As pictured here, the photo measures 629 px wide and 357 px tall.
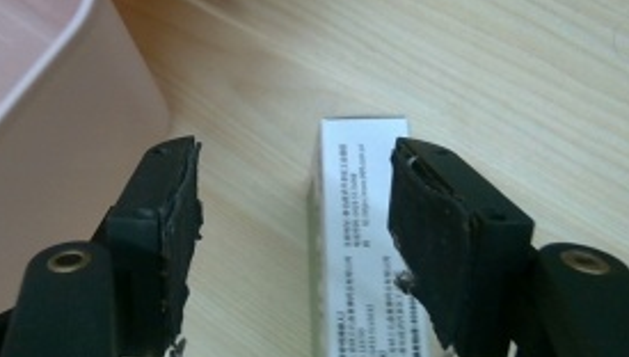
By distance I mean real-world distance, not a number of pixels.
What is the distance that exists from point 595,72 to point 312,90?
147 mm

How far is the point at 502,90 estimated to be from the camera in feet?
0.884

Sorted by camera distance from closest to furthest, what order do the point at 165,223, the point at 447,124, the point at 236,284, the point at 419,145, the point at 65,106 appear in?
the point at 165,223
the point at 419,145
the point at 65,106
the point at 236,284
the point at 447,124

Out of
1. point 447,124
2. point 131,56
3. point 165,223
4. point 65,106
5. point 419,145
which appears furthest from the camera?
point 447,124

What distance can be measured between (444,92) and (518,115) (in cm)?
3.8

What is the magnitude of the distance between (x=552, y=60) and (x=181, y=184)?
0.250 meters

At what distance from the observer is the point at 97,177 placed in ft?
0.662

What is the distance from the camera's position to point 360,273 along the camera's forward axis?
153mm

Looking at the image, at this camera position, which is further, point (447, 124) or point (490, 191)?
point (447, 124)

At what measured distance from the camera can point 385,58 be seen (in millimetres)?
270

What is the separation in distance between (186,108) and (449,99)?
0.452ft

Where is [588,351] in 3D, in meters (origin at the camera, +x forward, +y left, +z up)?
(0.057, -0.028, -0.018)

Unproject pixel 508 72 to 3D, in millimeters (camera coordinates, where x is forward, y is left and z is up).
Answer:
(272, -101, 56)

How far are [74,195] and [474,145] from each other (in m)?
0.192

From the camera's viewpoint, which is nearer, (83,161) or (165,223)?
(165,223)

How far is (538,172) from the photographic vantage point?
0.261 metres

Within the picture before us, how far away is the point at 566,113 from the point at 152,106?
0.207m

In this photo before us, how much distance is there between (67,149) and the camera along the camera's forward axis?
0.545ft

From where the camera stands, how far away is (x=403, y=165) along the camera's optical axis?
0.314ft

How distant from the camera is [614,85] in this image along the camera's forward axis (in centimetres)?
27.3

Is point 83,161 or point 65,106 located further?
point 83,161

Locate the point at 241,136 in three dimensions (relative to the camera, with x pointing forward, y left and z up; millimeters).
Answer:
(256, 38, 22)

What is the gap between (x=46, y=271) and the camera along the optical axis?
0.062 m
